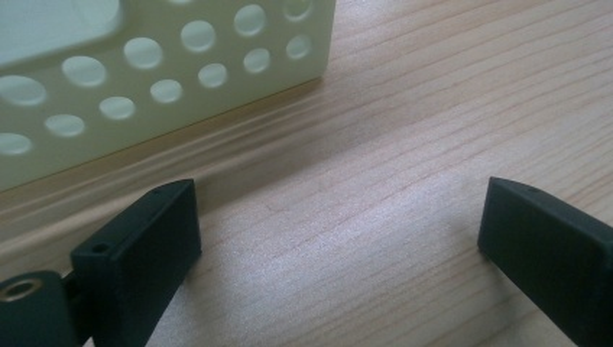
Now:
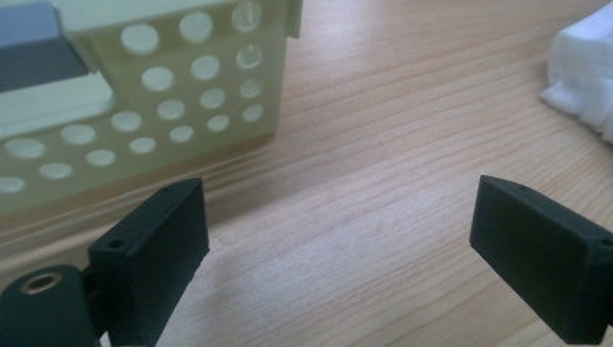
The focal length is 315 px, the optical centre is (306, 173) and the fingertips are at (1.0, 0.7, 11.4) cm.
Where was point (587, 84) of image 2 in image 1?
out of view
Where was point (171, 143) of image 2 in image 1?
[201, 89]
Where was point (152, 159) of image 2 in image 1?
[180, 111]
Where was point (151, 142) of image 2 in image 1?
[176, 86]
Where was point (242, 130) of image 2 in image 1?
[286, 72]
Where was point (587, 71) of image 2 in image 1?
out of view
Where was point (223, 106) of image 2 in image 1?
[263, 34]
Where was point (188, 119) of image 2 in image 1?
[220, 52]
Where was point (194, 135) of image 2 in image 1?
[228, 77]
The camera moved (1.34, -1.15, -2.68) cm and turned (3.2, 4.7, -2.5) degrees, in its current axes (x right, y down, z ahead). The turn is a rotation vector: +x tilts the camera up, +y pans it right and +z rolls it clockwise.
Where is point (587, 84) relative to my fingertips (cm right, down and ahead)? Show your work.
In image 1: out of view, so can't triangulate
Depth by eye ≈ 17.1 cm
Right of the camera ≈ 15.4 cm
Down from the camera ≈ -4.9 cm
Offset = (right, down, depth) - fingertips = (15.4, -4.9, 17.1) - (1.0, 0.7, 11.4) = (14.4, -5.6, 5.7) cm
Is that point where the fingertips would close? no
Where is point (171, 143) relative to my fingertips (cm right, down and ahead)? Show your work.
In image 1: (201, 89)
Lens distortion: small
With the camera's turn undone = (201, 89) rotated by (-3.2, -4.7, 2.5) degrees = (177, 100)
Disparity in y = 100 - 143 = -43 px
Pixels from centre = 100 - 173 = -73 px
Depth = (focal length · move down - pixels from centre · move ahead) / disparity = (315 · (-1.15) - (-73) · (-2.68)) / (-43) = (-362.25 - 195.64) / (-43) = -557.89 / (-43) = 13.0 cm
Right of the camera = (x - centre x) · depth / focal length = (171 - 306) · 13.0 / 315 = -5.6 cm
Down from the camera = (y - centre y) · depth / focal length = (143 - 173) · 13.0 / 315 = -1.2 cm
Offset = (right, down, depth) - fingertips = (-5.6, -1.2, 13.0) - (1.0, 0.7, 11.4) = (-6.6, -1.9, 1.6) cm
Is that point where the fingertips would close? no
